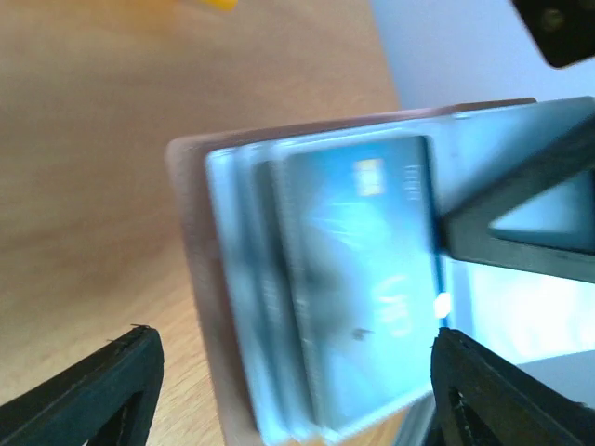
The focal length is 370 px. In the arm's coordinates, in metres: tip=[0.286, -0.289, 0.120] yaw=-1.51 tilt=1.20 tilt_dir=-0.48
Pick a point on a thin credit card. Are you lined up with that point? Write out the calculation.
Thin credit card: at (356, 203)
Where the gripper would land if it went straight down: (255, 352)
Gap right in the image ≈ 0.009 m
Gap up in the image ≈ 0.042 m
Image right, in the arm's axes = (cos(yaw), sin(yaw)) = (cos(-1.51), sin(-1.51)) = (0.061, -0.998)
Image up, in the arm's axes = (-sin(yaw), cos(yaw)) = (0.998, 0.061)
Move = gap right · image right + gap up · image up = 0.009 · (0.061, -0.998) + 0.042 · (0.998, 0.061) = (0.042, -0.006) m
New position = tip + move = (0.286, -0.289) + (0.042, -0.006) = (0.328, -0.295) m
Distance to move = √(0.042² + (-0.006)²) = 0.042 m
Lined up (within 0.02 m)? 0.042 ≥ 0.02, so no
